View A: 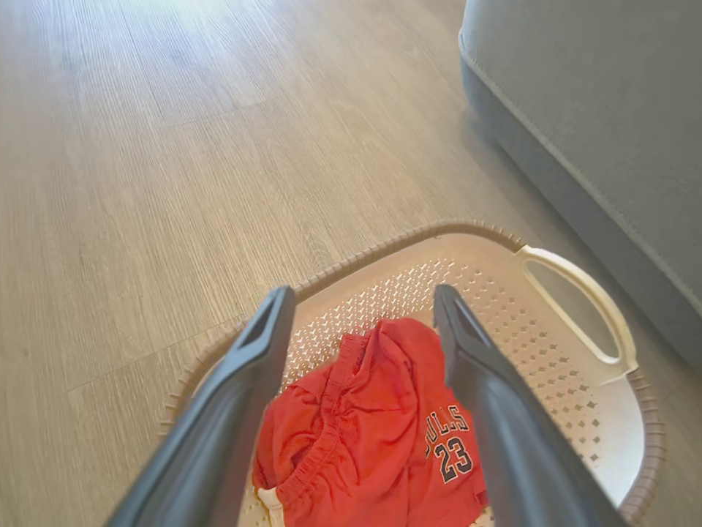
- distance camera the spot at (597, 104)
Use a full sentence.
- Measured from the camera, the spot at (597, 104) is 31.6 cm away.
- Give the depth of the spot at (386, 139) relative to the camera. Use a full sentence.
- The spot at (386, 139) has a depth from the camera of 55.3 cm.
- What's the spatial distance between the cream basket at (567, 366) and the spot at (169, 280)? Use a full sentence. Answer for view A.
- The estimated distance from the spot at (169, 280) to the cream basket at (567, 366) is 42.5 cm.
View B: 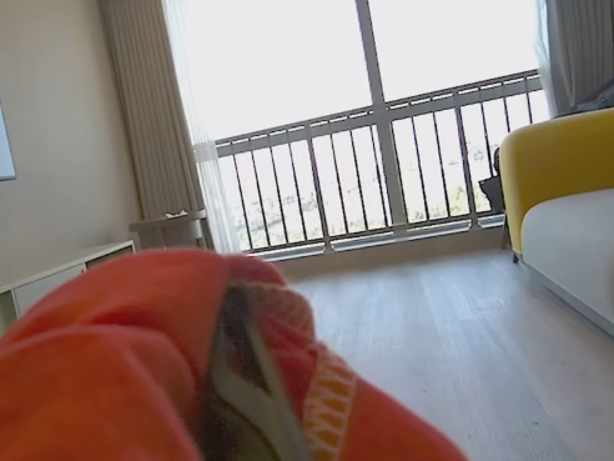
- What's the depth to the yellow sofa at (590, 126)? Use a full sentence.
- The yellow sofa at (590, 126) appears at a camera distance of 260.2 cm.
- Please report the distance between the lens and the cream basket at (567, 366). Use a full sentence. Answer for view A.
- Measured from the camera, the cream basket at (567, 366) is 29.1 cm away.
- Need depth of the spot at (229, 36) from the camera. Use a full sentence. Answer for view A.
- The spot at (229, 36) appears at a camera distance of 65.5 cm.
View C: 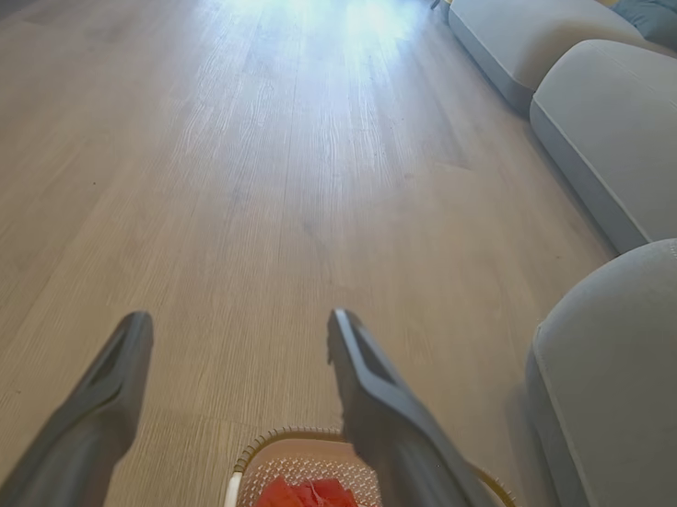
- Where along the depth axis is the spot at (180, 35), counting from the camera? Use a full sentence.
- The camera sees the spot at (180, 35) at a depth of 154.8 cm.
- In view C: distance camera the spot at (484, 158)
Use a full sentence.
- Seen from the camera, the spot at (484, 158) lies at a depth of 146.2 cm.
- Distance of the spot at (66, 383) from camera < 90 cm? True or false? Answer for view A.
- True
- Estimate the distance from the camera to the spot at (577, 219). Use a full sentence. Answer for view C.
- The spot at (577, 219) lies at roughly 135.3 cm from the camera.
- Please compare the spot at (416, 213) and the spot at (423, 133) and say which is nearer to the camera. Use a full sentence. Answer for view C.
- The spot at (416, 213) and the spot at (423, 133) differ in depth, and the closer of them is the spot at (416, 213).
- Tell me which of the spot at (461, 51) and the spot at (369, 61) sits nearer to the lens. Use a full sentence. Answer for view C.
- Of the two, the spot at (461, 51) and the spot at (369, 61), the one nearest the camera is the spot at (369, 61).
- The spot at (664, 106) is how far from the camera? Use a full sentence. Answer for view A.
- Looking through the camera, the spot at (664, 106) is about 26.6 cm away.
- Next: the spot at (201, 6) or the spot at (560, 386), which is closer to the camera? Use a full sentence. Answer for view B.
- Comparing how far the spot at (201, 6) and the spot at (560, 386) are from the camera, the nearer is the spot at (560, 386).
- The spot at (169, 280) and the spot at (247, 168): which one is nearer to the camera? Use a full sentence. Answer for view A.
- Of the two, the spot at (169, 280) and the spot at (247, 168), the one nearest the camera is the spot at (169, 280).
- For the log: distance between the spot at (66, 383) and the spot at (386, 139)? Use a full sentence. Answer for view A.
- Taking depth into account, the spot at (66, 383) and the spot at (386, 139) are 50.2 cm apart.
